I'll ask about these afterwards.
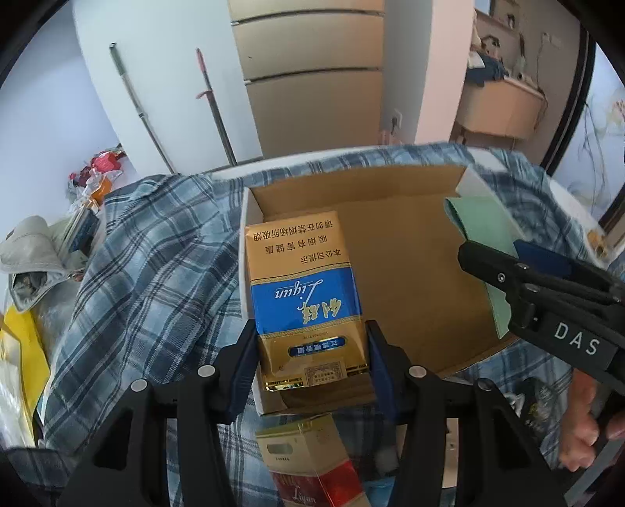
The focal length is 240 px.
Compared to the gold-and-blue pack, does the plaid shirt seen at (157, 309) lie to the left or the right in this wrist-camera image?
left
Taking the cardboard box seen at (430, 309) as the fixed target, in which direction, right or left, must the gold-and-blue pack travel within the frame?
right
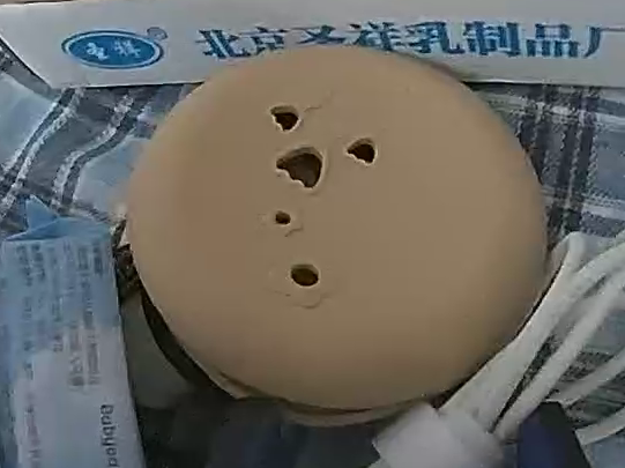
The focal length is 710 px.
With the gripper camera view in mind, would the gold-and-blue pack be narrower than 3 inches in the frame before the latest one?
yes
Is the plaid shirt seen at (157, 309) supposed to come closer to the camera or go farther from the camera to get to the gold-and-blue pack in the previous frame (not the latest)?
closer
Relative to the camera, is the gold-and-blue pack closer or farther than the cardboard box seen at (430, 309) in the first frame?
closer
